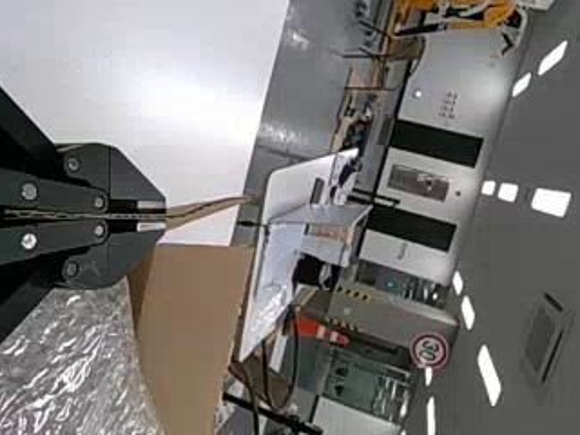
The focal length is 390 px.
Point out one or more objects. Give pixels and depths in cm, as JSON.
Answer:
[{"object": "round red-rimmed sign", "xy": [430, 350], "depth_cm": 469.0}]

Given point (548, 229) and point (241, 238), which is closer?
point (241, 238)

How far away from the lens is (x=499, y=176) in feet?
26.34

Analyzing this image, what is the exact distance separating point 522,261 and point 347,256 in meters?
4.61

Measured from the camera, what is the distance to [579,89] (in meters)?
4.84

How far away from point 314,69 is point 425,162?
734.6 cm

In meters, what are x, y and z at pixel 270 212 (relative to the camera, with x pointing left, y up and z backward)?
(0.050, 0.013, -1.094)

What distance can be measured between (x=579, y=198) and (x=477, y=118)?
616.3 cm

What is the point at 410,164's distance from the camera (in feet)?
32.69

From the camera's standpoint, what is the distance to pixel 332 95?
12.924 feet

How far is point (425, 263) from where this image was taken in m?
10.04

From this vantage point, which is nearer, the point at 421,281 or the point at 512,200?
the point at 512,200

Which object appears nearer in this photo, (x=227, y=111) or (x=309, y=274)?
(x=227, y=111)

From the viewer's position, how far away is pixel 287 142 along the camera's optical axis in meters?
3.19

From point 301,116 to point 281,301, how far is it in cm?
223.8

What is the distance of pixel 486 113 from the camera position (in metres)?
9.31

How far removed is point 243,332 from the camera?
3.796 ft

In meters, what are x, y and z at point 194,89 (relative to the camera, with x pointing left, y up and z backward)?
(0.103, 0.140, -0.437)
